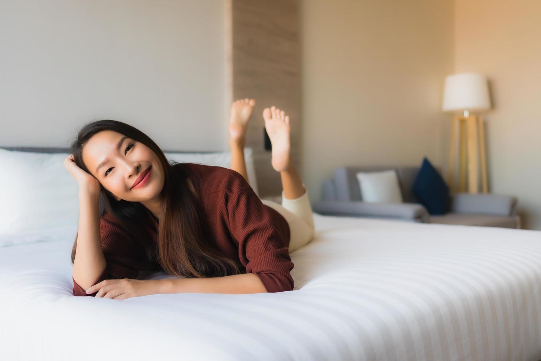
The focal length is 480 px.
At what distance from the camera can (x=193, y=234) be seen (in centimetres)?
134

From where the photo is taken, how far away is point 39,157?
2.13 meters

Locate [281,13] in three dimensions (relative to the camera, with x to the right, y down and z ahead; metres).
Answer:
(0.08, -1.21, 3.46)

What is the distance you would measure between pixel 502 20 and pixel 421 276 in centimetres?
434

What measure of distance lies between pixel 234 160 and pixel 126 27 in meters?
1.08

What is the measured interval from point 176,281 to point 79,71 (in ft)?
5.96

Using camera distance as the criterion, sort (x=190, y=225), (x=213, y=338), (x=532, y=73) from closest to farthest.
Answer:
(x=213, y=338) → (x=190, y=225) → (x=532, y=73)

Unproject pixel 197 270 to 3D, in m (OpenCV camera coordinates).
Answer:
(-0.21, 0.25, 1.34)

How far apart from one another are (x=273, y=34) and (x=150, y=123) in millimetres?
1146

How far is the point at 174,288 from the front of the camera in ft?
3.87

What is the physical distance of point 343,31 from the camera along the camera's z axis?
4.01m

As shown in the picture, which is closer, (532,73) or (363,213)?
(363,213)

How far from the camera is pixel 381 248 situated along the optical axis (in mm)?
1736

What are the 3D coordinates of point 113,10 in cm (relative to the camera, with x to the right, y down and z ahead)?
(-89, -96, 271)

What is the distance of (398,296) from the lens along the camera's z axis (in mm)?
1072

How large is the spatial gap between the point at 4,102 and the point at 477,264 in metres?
2.22

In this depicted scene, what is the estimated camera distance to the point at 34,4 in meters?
2.43

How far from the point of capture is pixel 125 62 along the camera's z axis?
2.77 meters

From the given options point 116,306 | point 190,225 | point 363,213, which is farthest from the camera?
point 363,213

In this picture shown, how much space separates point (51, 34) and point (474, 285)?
2.33 metres

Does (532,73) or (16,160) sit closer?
(16,160)

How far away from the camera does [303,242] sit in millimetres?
1928

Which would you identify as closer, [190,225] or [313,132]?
[190,225]
